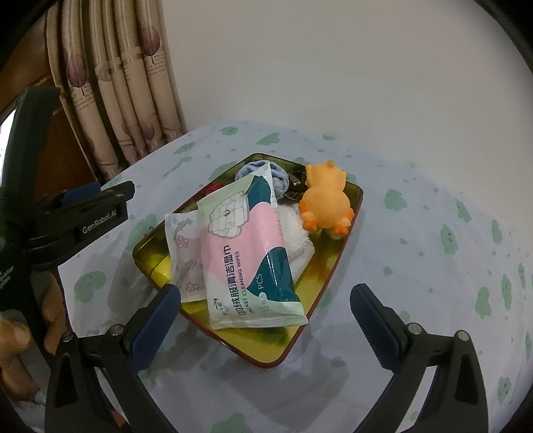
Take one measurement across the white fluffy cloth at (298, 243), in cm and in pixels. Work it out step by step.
Real span: about 6.6 cm
Edge pixels: (289, 205), (304, 268)
Span in pixels = sqrt((304 - 289)^2 + (268 - 205)^2) = 65 px
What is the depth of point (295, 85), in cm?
40.7
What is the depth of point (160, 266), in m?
0.214
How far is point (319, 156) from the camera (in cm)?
39.1
